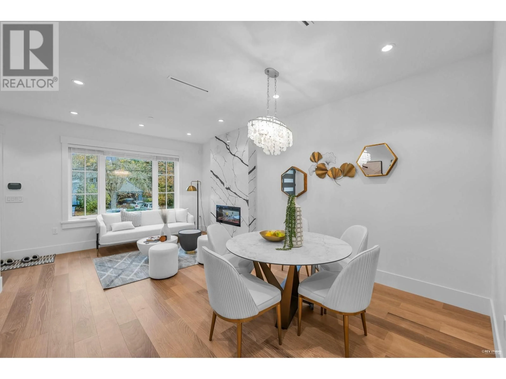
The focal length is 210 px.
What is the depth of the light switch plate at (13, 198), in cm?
361.9
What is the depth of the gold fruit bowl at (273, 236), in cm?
206.4
